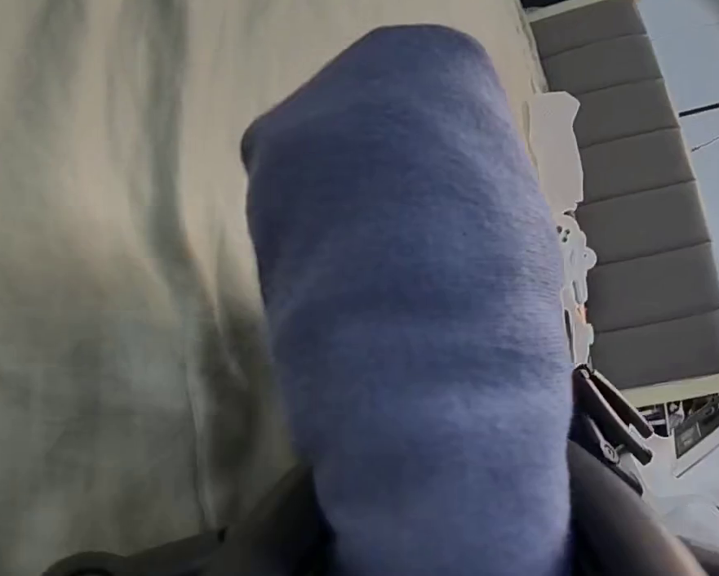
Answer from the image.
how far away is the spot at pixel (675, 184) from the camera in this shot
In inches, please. 37.1in
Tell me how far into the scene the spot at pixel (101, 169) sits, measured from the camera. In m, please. 0.127m
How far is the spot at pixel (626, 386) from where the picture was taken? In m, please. 0.960m
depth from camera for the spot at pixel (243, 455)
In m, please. 0.162m
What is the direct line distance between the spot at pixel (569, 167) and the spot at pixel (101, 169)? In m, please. 0.877m
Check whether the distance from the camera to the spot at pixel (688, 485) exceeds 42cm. no
